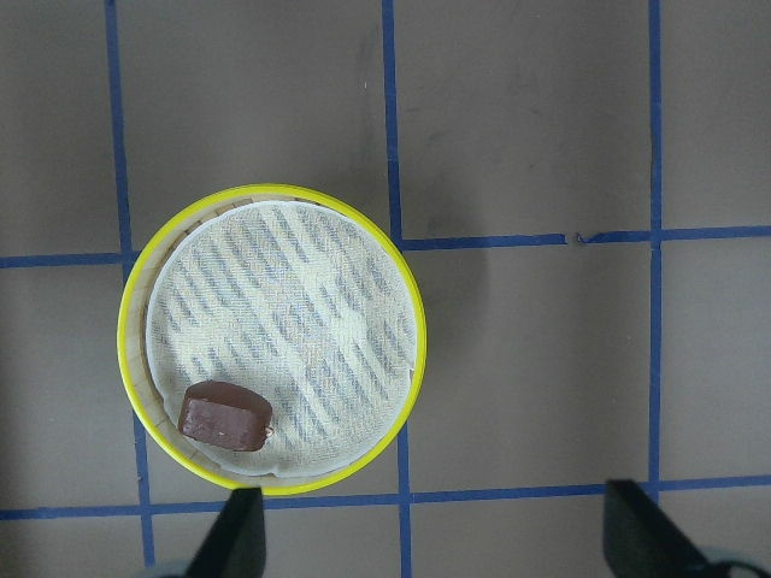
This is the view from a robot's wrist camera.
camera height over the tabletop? The camera is 50.9 cm above the tabletop.
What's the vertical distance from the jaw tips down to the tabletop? To bring its tips level with the tabletop, the hand must descend 35.5 cm.
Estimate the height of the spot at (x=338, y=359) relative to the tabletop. The spot at (x=338, y=359) is 8.3 cm above the tabletop.
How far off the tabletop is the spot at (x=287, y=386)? Measured up from the tabletop, the spot at (x=287, y=386) is at 8.3 cm.
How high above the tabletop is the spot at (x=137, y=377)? Measured up from the tabletop, the spot at (x=137, y=377) is at 10.1 cm.
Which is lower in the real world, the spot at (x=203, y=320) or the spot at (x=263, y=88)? The one that's lower is the spot at (x=263, y=88).
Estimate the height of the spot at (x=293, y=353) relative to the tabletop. Measured up from the tabletop, the spot at (x=293, y=353) is at 8.4 cm.
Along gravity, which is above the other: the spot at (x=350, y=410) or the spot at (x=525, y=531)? Of the spot at (x=350, y=410) and the spot at (x=525, y=531), the spot at (x=350, y=410) is higher.
